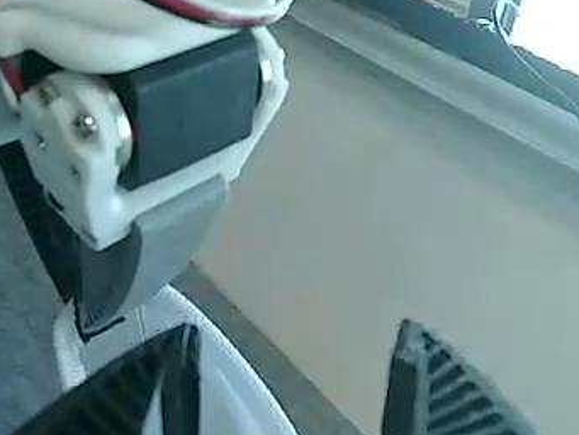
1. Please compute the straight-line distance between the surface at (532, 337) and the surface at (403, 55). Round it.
Approximately 21 cm
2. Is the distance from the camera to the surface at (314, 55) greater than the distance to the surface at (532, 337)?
Yes
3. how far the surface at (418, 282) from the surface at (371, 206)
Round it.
Approximately 7 cm
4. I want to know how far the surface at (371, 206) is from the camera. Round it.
Approximately 58 cm
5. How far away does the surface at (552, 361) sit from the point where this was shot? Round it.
Approximately 49 cm
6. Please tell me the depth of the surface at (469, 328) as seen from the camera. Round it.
Approximately 52 cm
